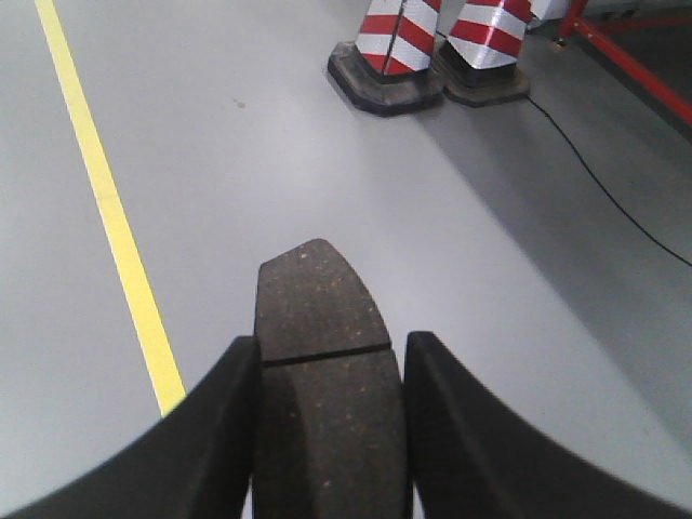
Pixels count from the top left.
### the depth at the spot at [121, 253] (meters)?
1.3 meters from the camera.

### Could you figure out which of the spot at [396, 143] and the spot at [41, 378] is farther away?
The spot at [396, 143] is further away.

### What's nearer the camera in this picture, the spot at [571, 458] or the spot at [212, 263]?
It's the spot at [571, 458].

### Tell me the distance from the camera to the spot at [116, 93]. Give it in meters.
About 1.7 meters from the camera.

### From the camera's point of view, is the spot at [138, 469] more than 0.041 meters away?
Yes.

